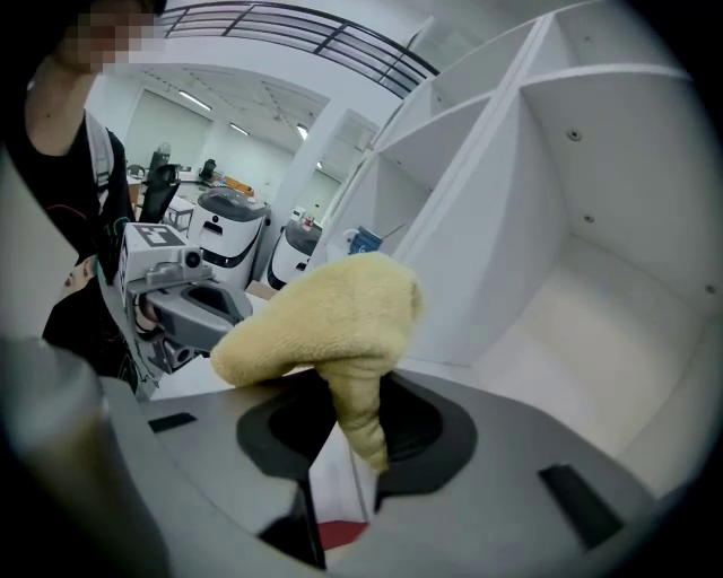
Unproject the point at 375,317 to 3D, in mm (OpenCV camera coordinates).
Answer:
(5, 12, 65)

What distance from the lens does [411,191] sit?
0.474 m

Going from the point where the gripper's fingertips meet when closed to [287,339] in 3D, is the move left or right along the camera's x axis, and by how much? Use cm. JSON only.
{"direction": "left", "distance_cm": 2.2}

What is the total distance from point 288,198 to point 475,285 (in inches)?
75.51

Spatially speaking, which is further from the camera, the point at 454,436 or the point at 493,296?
the point at 493,296

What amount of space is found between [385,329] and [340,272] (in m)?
0.030

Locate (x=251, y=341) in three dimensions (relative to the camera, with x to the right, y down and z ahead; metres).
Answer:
(-0.047, 0.023, 0.062)

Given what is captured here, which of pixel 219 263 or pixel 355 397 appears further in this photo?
pixel 219 263

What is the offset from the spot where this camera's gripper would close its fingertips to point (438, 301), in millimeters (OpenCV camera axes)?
(80, -39, 50)

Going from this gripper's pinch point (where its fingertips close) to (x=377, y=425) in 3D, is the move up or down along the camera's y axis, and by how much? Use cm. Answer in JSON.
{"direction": "down", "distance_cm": 3.1}

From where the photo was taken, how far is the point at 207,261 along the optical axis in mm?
1062

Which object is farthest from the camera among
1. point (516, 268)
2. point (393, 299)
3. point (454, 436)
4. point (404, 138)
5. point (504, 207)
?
point (404, 138)

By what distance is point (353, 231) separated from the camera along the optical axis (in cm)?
44.7

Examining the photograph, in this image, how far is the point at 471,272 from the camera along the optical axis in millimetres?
146

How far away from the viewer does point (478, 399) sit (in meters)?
0.055

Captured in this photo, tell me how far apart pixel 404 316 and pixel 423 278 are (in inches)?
2.98

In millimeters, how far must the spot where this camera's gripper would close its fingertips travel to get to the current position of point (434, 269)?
99

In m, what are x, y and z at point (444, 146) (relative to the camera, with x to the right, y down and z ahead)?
(0.139, -0.241, 0.224)

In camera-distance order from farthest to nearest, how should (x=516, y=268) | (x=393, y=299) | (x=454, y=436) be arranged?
1. (x=516, y=268)
2. (x=393, y=299)
3. (x=454, y=436)

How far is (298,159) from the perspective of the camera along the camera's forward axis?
1.436 m

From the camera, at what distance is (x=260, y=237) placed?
5.262ft

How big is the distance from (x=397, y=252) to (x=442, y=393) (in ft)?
0.374

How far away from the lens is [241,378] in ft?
0.203

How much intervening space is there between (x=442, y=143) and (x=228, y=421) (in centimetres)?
38.5

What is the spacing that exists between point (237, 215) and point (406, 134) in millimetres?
1259

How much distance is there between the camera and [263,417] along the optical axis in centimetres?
4.6

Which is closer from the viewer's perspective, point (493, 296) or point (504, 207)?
point (504, 207)
